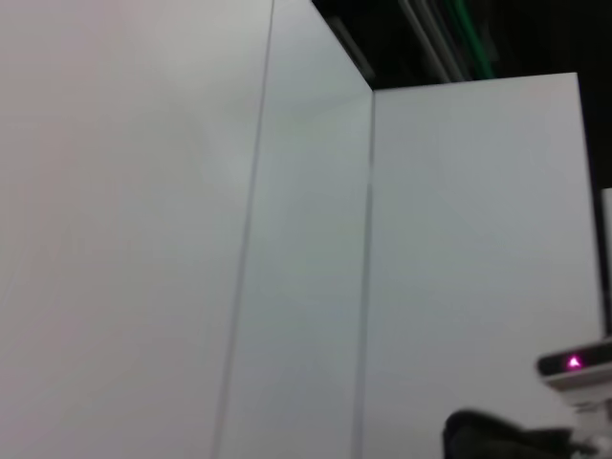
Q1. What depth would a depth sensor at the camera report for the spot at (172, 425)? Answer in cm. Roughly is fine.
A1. roughly 54 cm

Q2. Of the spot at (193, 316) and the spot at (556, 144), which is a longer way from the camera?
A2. the spot at (556, 144)

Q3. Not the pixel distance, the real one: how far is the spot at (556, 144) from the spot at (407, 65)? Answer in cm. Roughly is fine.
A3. roughly 113 cm

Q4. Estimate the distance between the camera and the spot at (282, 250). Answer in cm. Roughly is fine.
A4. roughly 73 cm

